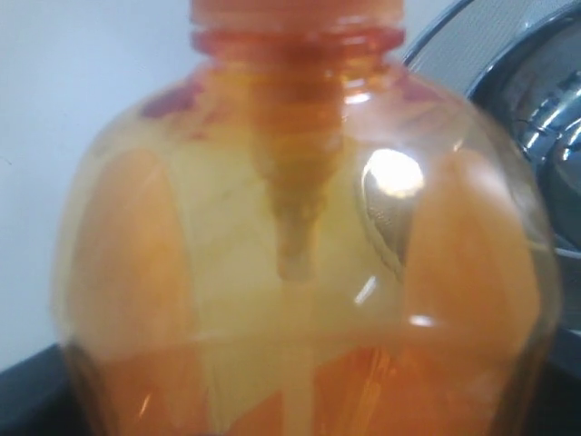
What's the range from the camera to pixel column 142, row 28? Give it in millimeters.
~327 mm.
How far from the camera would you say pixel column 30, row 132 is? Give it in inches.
~12.7 in.
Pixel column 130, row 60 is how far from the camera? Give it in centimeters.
~32.8 cm.
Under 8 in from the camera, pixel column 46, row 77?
No.
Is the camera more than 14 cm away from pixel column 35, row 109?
Yes.
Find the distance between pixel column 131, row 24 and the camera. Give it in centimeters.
~32.5 cm.
